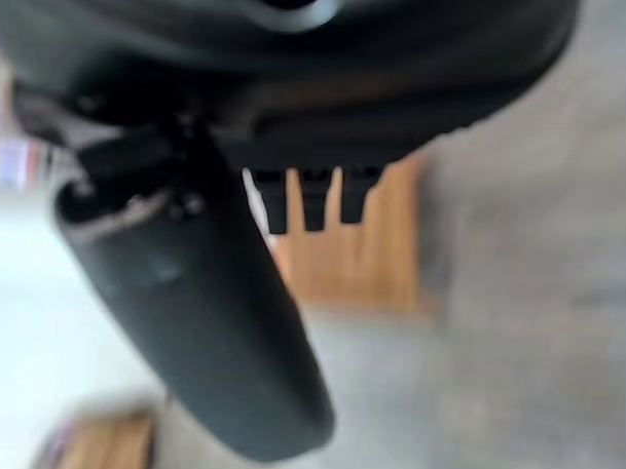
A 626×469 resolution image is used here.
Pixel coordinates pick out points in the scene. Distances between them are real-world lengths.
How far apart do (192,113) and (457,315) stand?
0.677 meters

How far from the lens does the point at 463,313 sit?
617 mm

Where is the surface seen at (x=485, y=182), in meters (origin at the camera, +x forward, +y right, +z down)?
(0.630, 0.348, -0.105)

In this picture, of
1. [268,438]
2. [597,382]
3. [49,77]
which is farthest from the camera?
[597,382]

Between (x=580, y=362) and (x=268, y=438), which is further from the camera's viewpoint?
(x=580, y=362)

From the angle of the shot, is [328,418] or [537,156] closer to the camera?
[328,418]

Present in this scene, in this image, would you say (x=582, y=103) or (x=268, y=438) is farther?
(x=582, y=103)

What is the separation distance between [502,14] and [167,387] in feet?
0.287

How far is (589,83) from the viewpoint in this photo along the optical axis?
0.523 m

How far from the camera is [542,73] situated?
6.2 cm

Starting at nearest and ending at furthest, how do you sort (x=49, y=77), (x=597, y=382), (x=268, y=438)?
(x=49, y=77) → (x=268, y=438) → (x=597, y=382)

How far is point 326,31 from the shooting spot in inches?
1.74

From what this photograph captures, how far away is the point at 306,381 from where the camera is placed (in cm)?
6.7

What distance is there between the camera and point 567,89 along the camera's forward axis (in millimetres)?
547

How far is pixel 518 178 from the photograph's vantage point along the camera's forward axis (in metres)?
0.585

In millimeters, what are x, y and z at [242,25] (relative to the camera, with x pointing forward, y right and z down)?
(45, -10, -30)

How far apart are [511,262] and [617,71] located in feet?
1.132

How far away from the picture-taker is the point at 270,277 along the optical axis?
6.0 cm

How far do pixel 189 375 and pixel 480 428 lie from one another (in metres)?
0.682

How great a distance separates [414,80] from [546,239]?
618 millimetres

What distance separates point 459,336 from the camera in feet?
2.012

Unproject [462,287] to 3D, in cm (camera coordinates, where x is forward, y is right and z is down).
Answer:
(62.7, 30.1, 10.8)

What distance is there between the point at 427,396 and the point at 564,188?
47.3 cm
